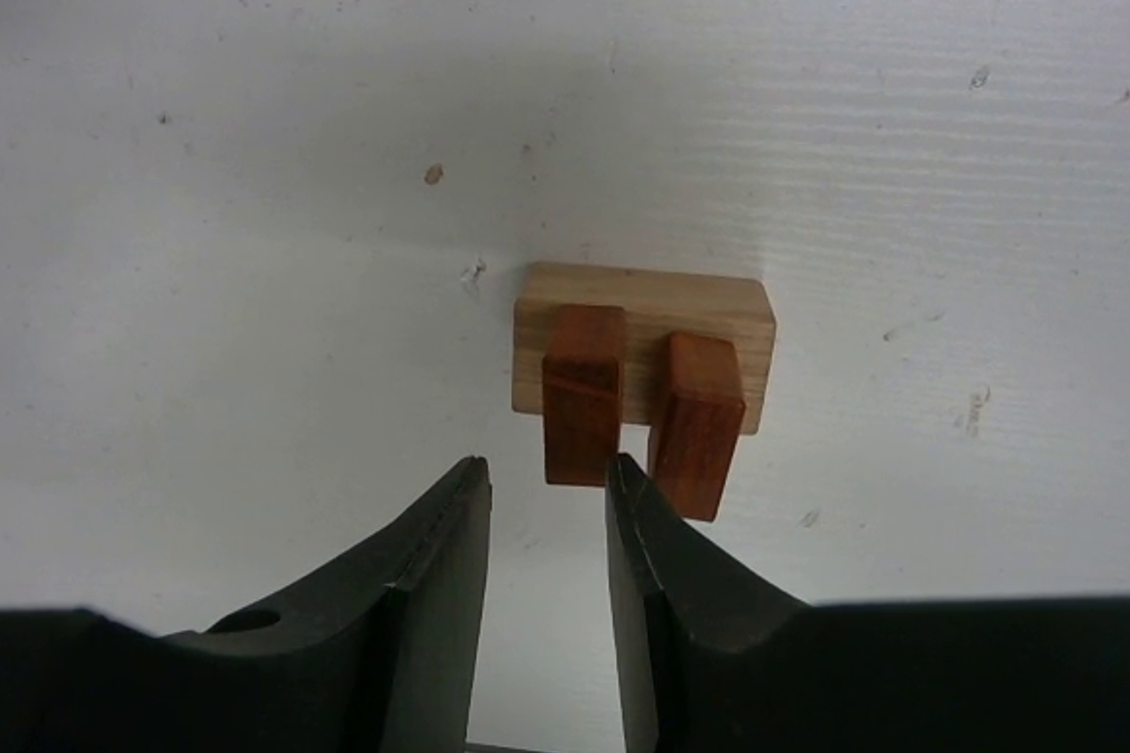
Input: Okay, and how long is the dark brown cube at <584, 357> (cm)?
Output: 3.8
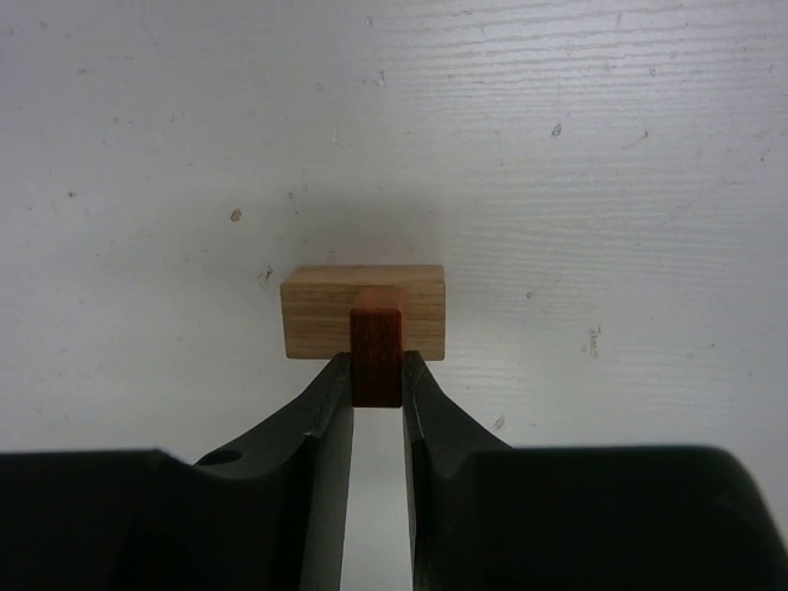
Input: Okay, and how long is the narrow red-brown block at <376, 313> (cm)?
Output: 3.8
